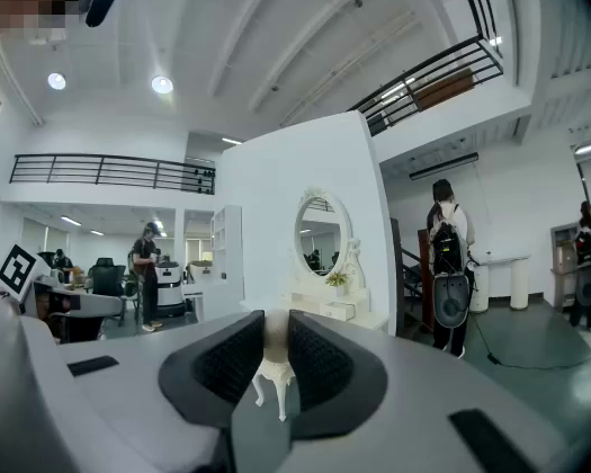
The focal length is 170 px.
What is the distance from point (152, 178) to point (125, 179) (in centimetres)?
70.9

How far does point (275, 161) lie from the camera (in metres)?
1.797

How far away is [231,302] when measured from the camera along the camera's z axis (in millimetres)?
2220

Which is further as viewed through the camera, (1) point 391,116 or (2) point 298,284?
(1) point 391,116

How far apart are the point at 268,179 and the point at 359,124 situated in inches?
47.02

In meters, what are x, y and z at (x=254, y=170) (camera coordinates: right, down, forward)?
(-0.559, -0.922, 2.217)

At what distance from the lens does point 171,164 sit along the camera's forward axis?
12.253ft

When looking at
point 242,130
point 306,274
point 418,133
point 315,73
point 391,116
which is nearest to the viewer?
point 306,274

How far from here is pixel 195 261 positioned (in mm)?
3189

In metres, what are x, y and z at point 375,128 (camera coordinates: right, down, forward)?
(1.492, -1.914, 2.625)

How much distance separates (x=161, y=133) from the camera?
143.14 inches

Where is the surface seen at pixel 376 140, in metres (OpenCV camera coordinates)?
(1.393, -1.585, 2.487)

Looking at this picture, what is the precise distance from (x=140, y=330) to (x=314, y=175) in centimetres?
315.4

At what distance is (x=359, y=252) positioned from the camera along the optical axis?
100.5 cm

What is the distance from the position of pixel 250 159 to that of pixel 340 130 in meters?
1.691

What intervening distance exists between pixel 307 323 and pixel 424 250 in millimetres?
2349

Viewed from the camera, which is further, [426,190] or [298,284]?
[426,190]

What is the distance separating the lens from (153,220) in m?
3.785

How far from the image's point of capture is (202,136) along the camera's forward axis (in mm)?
4586

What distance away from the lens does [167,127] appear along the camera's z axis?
3.743 meters

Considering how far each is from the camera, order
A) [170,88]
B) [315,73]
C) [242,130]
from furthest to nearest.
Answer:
[242,130]
[315,73]
[170,88]

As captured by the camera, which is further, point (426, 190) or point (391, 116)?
point (426, 190)

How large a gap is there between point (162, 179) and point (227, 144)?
2.637 metres
